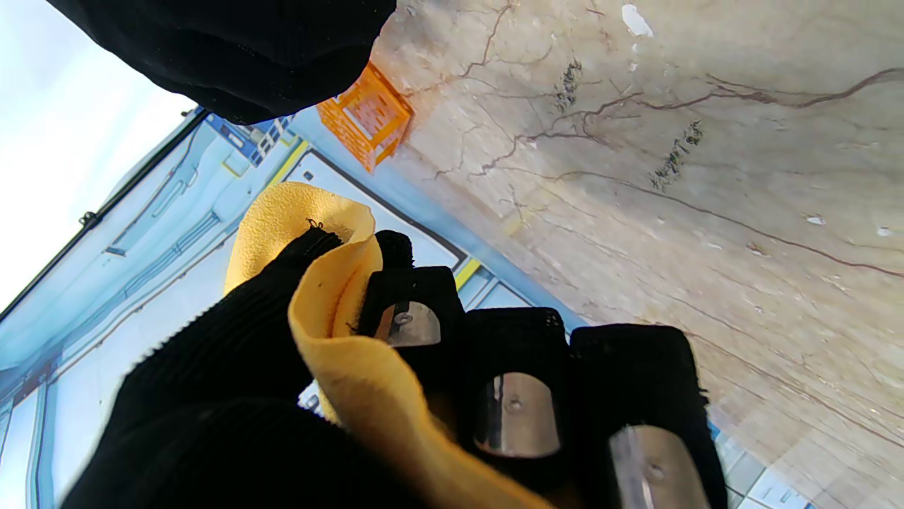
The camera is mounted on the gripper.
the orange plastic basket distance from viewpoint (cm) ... 44.0
